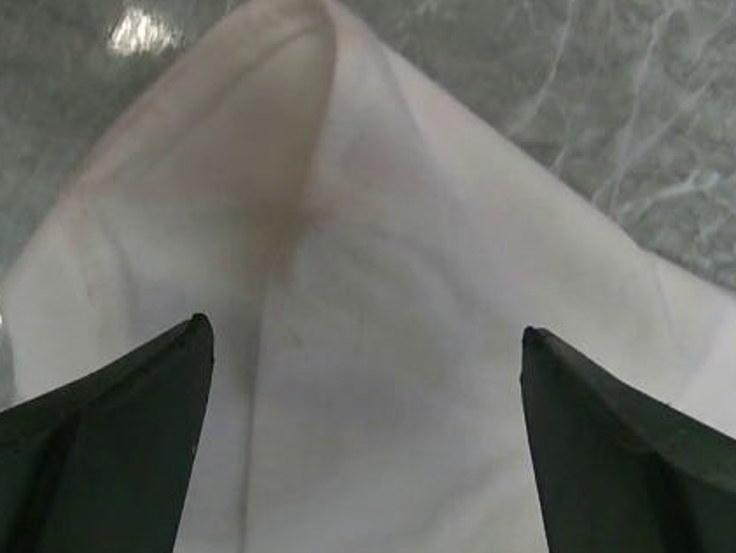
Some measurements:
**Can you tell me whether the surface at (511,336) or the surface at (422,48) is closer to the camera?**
From the camera's viewpoint, the closer of the surface at (511,336) and the surface at (422,48) is the surface at (422,48).

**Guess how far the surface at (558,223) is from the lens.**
The camera depth at the surface at (558,223) is 22.4 centimetres.

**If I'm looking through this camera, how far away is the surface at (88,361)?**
The range from the camera to the surface at (88,361) is 19.3 centimetres.

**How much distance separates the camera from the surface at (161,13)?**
The surface at (161,13) sits 17.6 centimetres from the camera.

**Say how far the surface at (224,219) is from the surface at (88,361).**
From the surface at (224,219) to the surface at (88,361) it is 5.4 centimetres.

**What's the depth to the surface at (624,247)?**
In camera coordinates, the surface at (624,247) has a depth of 23.4 centimetres.

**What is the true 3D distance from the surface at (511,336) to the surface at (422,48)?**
From the surface at (511,336) to the surface at (422,48) it is 9.8 centimetres.

